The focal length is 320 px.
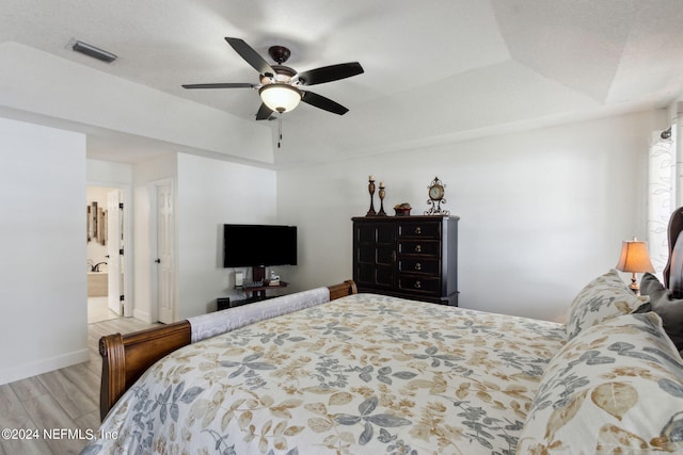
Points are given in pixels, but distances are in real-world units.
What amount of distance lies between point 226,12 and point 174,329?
78.4 inches

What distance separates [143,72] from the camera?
288 centimetres

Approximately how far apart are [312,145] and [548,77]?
2838 mm

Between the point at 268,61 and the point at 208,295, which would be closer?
the point at 268,61

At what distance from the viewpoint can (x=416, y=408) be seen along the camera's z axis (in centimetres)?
101

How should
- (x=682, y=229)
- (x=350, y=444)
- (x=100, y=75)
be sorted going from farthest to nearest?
(x=100, y=75) > (x=682, y=229) > (x=350, y=444)

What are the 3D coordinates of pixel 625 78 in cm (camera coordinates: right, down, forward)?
(213, -112, 238)

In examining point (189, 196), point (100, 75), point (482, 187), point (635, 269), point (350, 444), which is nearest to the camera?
point (350, 444)

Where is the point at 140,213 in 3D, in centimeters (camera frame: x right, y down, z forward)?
(-309, -21, 488)

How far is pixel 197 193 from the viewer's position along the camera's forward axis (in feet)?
14.5

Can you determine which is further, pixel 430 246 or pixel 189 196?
pixel 189 196

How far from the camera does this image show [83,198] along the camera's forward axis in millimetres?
3451

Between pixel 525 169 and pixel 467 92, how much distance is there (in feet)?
3.55

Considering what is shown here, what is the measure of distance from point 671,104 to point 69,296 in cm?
591

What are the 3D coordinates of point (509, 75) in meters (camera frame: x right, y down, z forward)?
(1.45, -1.32, 2.75)

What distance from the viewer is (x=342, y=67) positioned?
2025 mm

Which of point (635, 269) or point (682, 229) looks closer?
point (682, 229)

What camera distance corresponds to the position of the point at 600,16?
1.91 metres

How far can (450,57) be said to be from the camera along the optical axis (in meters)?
2.59

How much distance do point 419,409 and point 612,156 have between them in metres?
3.29

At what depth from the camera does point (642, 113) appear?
2.89 meters

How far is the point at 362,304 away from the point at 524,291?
2.05 meters

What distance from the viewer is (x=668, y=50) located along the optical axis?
202cm
